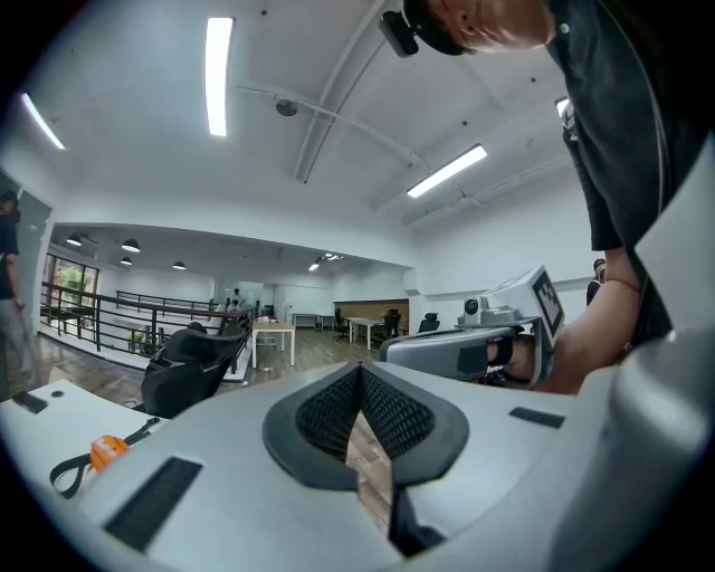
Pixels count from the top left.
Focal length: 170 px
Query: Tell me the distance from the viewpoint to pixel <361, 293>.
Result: approx. 5.92 metres
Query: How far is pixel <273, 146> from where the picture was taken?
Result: approx. 2.08 metres
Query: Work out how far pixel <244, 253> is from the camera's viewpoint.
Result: approx. 5.02 metres
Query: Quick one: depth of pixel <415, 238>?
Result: approx. 3.97 metres
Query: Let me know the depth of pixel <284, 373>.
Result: approx. 2.43 metres
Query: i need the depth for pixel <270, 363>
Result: approx. 2.77 metres
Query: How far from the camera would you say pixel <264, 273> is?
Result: approx. 5.26 metres
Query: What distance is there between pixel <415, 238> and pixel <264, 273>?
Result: approx. 4.83 metres
